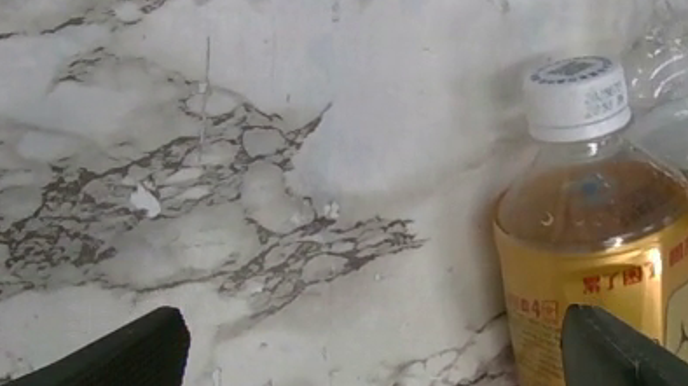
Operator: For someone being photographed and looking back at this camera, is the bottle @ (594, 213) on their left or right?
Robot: Left.
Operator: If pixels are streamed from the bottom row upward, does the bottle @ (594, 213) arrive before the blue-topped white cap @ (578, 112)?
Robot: Yes.
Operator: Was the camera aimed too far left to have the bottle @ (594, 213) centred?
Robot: Yes.
